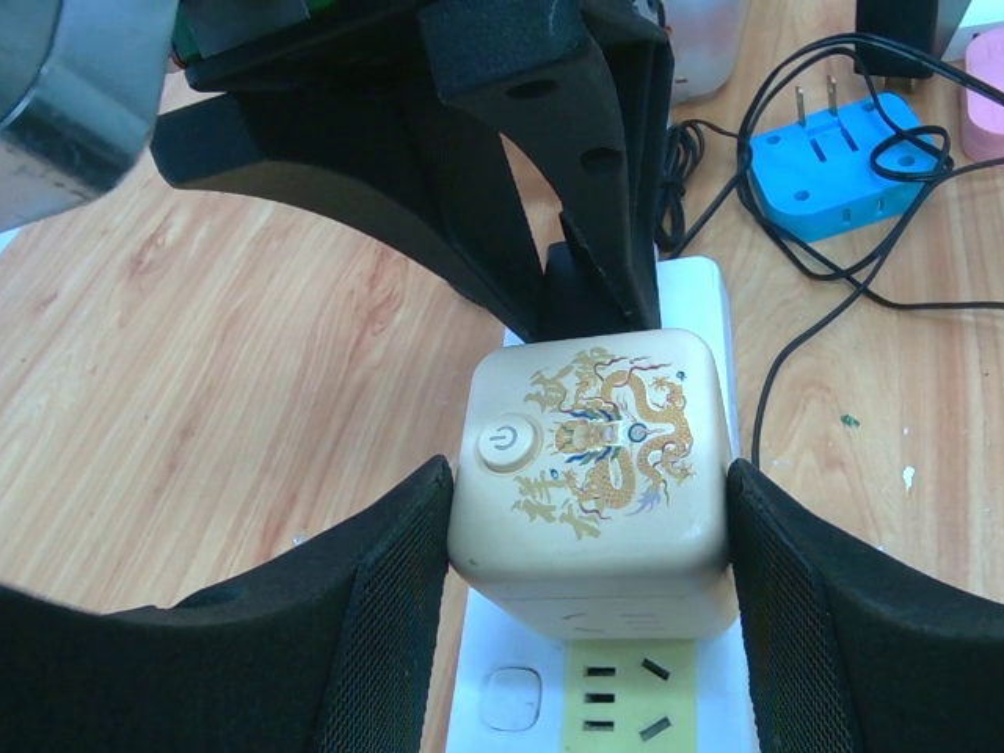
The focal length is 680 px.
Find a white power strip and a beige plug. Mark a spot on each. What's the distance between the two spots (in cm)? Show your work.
White power strip: pixel (507, 709), depth ≈ 17.1 cm
Beige plug: pixel (595, 454), depth ≈ 13.6 cm
Difference across the image ≈ 7.2 cm
Depth difference = 17.1 − 13.6 = 3.5 cm
Distance = √(difference across the image² + depth difference²) = √(7.2² + 3.5²) = 8.0 cm
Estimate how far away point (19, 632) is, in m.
0.037
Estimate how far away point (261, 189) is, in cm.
11.4
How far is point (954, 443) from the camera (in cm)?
20.7
